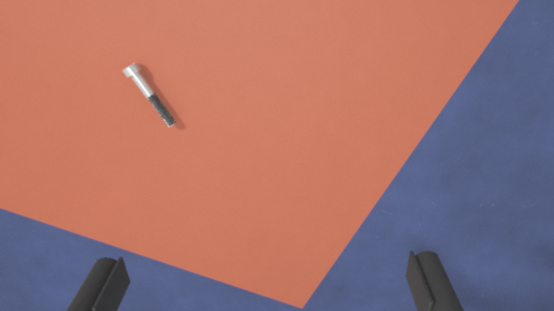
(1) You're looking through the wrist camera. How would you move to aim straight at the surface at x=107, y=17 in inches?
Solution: left by 4.8in and up by 1.8in
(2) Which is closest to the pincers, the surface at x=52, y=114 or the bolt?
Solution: the bolt
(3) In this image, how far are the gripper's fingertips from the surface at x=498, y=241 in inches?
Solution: 12.6in
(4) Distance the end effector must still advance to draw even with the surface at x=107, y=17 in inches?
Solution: 7.8in
